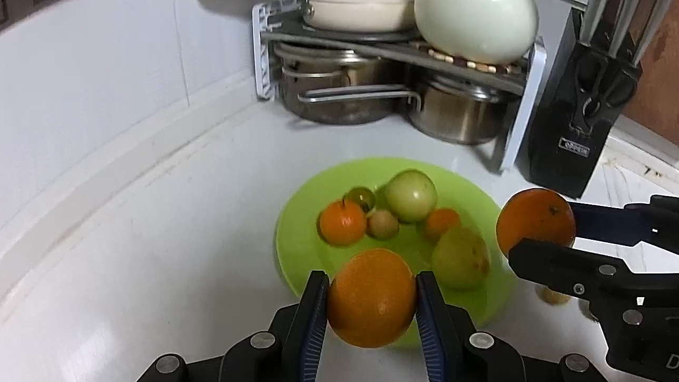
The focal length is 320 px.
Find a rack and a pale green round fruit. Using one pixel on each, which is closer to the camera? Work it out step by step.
Rack: pixel (396, 51), depth ≈ 35.9 cm
Pale green round fruit: pixel (411, 194), depth ≈ 29.2 cm
Depths: 29.2 < 35.9
Closer: pale green round fruit
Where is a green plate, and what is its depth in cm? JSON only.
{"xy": [295, 241], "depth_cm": 27.4}
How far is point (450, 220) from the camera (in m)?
0.286
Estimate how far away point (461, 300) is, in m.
0.245
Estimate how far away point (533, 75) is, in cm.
29.5
